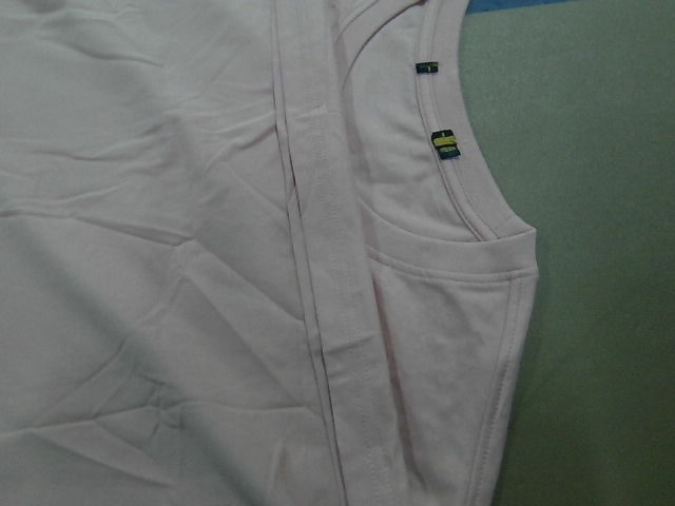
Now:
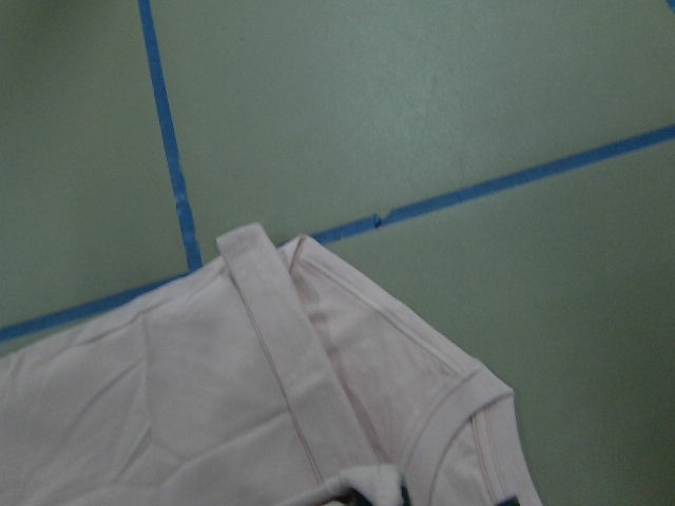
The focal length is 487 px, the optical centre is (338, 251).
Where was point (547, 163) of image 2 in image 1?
out of view
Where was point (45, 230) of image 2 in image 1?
out of view
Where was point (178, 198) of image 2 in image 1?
out of view
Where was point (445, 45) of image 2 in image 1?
out of view
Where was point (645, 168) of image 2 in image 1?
out of view
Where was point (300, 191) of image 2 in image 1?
out of view
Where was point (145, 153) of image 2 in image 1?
out of view
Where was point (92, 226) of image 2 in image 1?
out of view
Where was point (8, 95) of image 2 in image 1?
out of view
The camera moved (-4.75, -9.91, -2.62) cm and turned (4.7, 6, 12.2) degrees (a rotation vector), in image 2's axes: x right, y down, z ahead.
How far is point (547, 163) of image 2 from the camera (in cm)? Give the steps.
Match in image 1: out of view, so can't triangulate
Depth: about 33.3 cm
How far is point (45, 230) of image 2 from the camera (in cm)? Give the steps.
Match in image 1: out of view, so can't triangulate
Depth: about 34.9 cm
